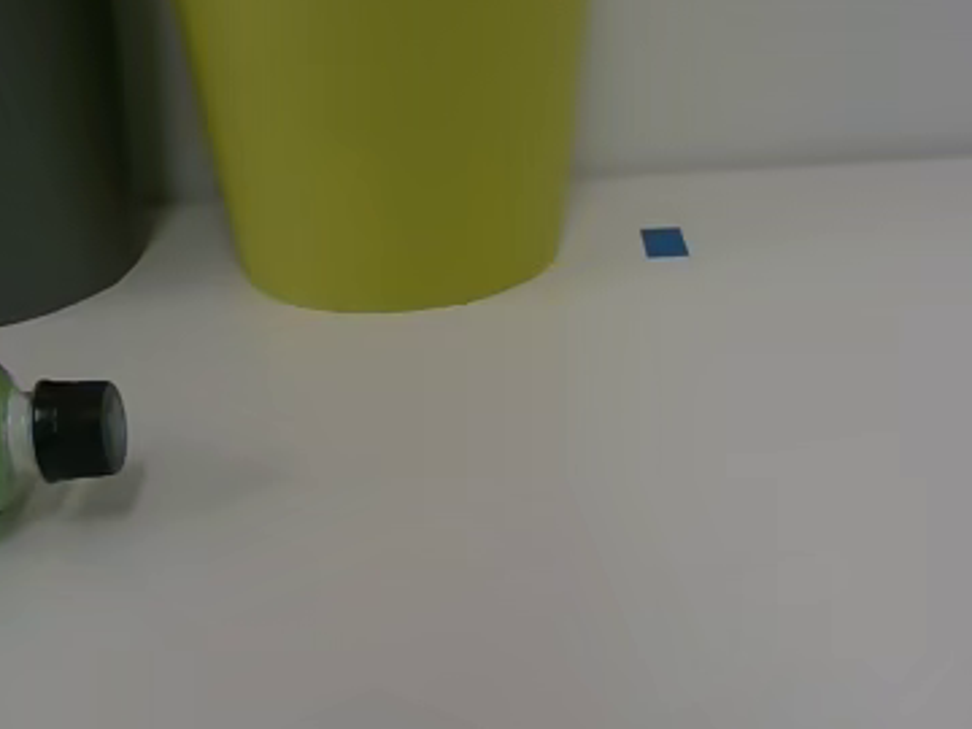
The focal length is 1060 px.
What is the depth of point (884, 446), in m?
0.34
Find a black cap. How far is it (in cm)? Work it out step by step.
Pixel: (66, 427)
Edge pixels: (79, 382), (79, 476)
Span in pixels = 476 − 382 = 94 px
Actual span ≈ 2.9 cm
Depth = focal length × actual span ÷ span in pixels = 1060 × 2.9 ÷ 94 = 32.7 cm
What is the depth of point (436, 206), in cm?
43.8
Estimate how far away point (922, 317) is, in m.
0.41
